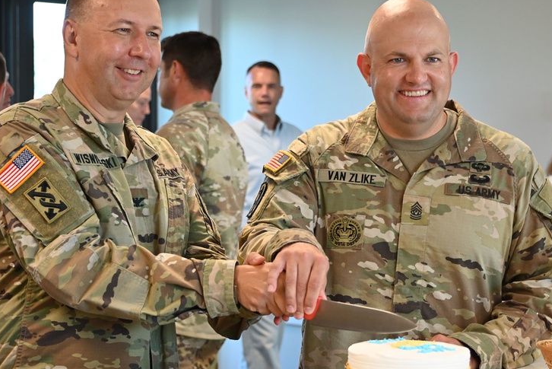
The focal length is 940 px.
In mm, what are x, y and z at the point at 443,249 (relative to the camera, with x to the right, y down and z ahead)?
(437, 168, 2423)

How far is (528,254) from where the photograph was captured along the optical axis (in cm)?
243

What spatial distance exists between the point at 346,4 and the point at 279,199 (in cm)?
423

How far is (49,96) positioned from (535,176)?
129 cm

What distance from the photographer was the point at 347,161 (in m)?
2.53

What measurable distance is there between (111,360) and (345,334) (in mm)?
604

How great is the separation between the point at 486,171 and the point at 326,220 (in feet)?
1.47

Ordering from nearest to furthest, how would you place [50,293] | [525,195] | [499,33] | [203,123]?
[50,293] → [525,195] → [203,123] → [499,33]

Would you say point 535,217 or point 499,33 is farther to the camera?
point 499,33

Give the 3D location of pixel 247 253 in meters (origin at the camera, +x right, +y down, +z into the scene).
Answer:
(-0.07, 0.17, 2.27)

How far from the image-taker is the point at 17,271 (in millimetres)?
2189

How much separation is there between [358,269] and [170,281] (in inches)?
22.8

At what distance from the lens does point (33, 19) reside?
6.58 m

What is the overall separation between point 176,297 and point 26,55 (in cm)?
483

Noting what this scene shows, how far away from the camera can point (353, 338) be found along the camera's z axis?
2.42 meters

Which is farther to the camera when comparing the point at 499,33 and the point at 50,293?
the point at 499,33

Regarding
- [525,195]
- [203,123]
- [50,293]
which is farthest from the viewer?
[203,123]

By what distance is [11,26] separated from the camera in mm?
6436

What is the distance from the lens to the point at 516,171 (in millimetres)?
2482

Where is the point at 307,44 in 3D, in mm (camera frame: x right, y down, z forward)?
(225, -998, 6672)

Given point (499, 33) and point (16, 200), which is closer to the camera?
point (16, 200)

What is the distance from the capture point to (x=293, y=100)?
6.74 m

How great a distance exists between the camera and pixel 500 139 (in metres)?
2.53
